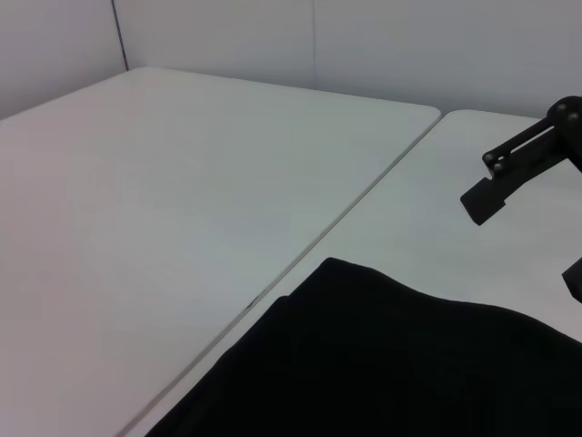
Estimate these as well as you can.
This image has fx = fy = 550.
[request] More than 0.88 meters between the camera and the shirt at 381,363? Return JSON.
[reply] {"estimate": false}
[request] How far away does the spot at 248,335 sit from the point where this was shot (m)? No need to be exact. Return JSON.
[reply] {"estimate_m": 0.40}
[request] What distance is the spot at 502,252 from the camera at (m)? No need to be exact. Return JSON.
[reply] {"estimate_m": 0.48}
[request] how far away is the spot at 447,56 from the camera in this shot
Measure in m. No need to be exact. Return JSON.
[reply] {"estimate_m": 0.76}
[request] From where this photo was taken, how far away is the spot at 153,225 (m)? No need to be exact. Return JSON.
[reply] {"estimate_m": 0.55}
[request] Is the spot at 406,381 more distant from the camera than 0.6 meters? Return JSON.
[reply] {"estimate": false}
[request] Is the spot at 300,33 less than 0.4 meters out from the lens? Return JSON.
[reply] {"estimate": false}
